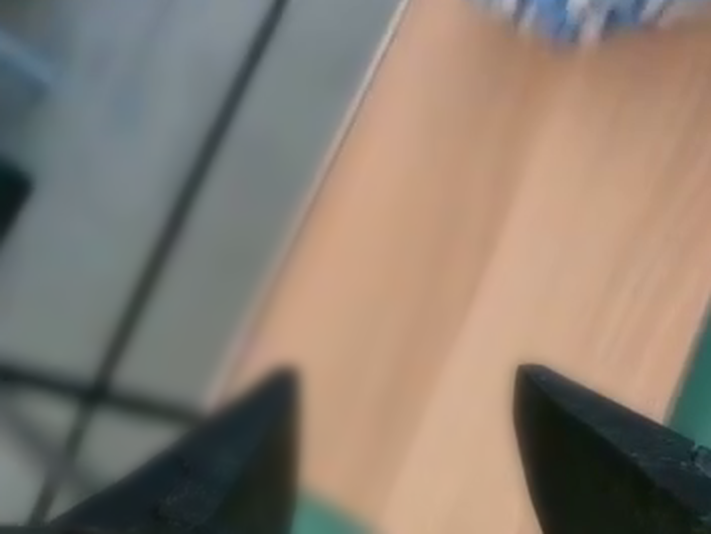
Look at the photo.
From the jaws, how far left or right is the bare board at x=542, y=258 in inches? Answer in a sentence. Compared with the fingertips, the bare board at x=542, y=258 sits off to the side by 2.8 inches right.
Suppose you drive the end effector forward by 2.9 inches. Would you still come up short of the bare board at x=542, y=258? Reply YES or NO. YES
